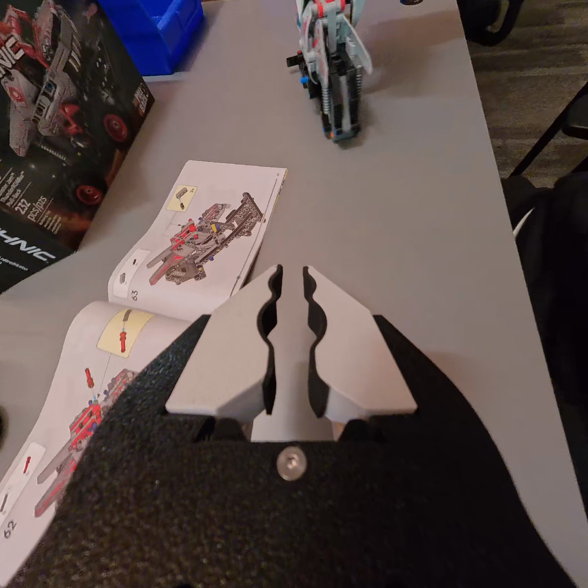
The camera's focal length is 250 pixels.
Q1. I want to know how far the blue storage bin at pixel (152, 32) is from the grey table at pixel (397, 254). Roughly is fine.
A1. 44 centimeters.

Q2. From the camera, how far is the open instruction booklet at pixel (203, 235)? Roughly is fine.
A2. 25 centimeters.

Q3. How far is the lego model at pixel (334, 73) located from the plain grey counter at pixel (397, 222)? Roughly is fine.
A3. 15 centimeters.

Q4. Is the lego model at pixel (334, 73) farther from the camera than the blue storage bin at pixel (152, 32)? Yes or no?
A4. No.

